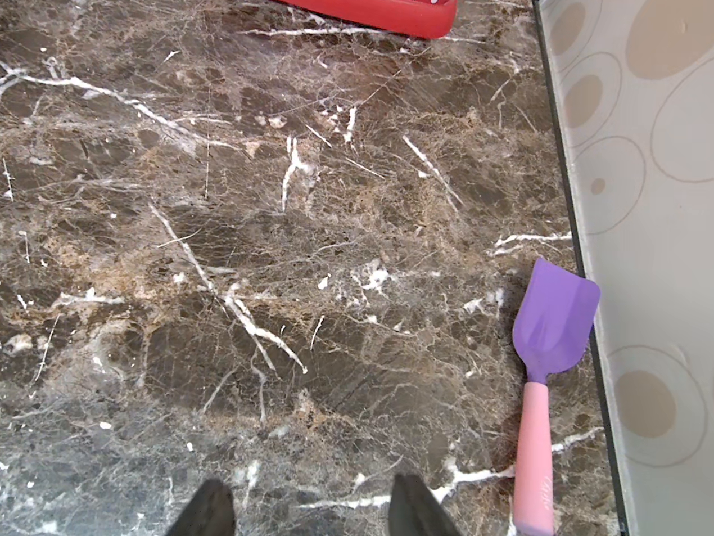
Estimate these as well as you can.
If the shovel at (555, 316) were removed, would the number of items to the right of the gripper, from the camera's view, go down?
Yes
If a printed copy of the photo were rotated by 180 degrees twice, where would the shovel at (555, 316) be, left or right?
Right
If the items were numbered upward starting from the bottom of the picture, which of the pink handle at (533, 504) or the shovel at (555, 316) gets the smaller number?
The pink handle
